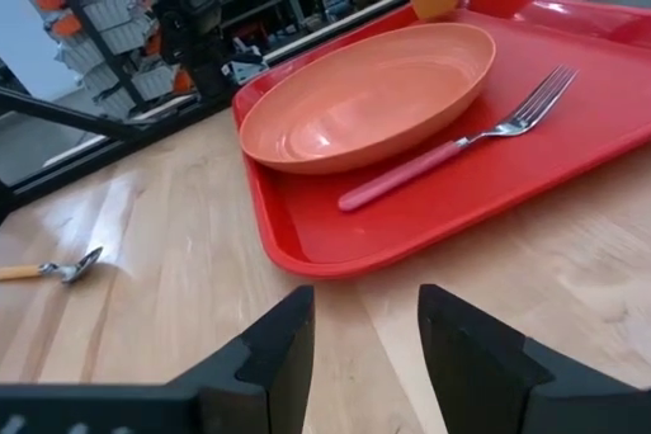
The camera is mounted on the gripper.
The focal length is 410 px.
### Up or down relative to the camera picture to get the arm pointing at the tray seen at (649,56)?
up

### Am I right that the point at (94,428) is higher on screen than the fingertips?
no

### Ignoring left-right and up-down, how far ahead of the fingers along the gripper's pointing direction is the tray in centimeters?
around 24.4 centimetres

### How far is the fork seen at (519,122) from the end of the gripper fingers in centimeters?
around 25.6 centimetres

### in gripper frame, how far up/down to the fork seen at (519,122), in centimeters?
up: 2.5 centimetres

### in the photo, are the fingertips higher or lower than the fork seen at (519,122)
lower

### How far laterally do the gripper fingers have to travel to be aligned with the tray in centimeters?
right: 23.8 centimetres

